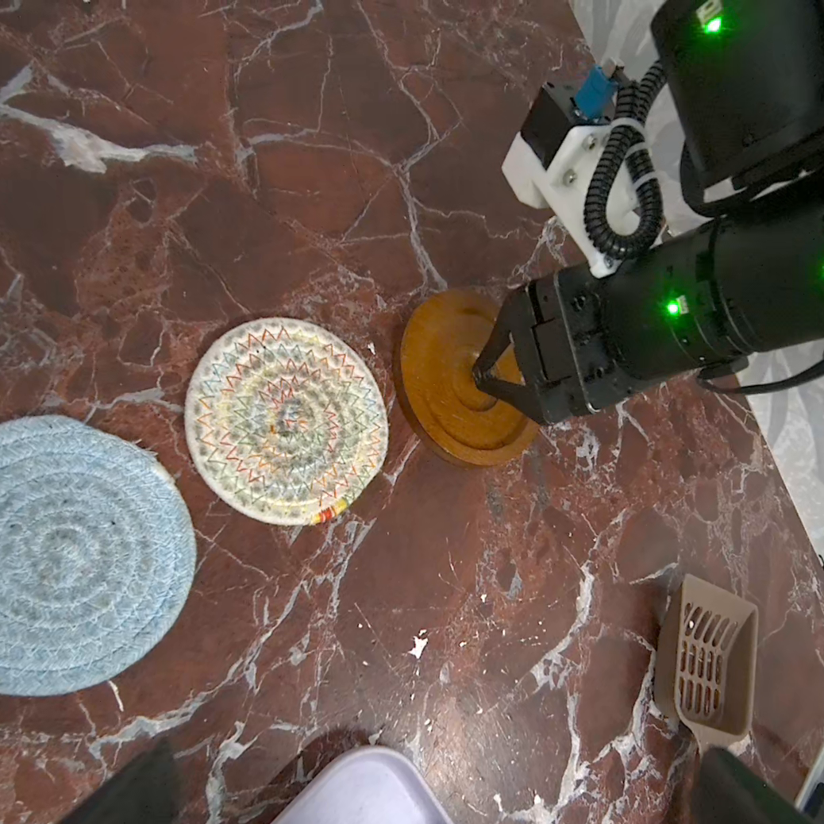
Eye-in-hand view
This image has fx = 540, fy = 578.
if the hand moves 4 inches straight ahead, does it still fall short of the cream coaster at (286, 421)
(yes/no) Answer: Yes
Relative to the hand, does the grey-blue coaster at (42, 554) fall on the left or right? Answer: To grasp the grey-blue coaster at (42, 554), the jaws have to slide left.
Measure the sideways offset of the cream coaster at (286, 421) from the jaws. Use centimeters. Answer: The lateral shift required before the jaws line up with the cream coaster at (286, 421) is 7.4 centimeters to the left.
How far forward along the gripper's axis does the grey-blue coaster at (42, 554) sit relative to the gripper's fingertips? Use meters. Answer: In the gripper's forward direction, the gap from the tips to the grey-blue coaster at (42, 554) measures 0.126 meters.
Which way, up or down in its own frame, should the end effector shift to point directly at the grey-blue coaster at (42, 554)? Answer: In the gripper frame, pointing straight at the grey-blue coaster at (42, 554) requires the gripper to move down.
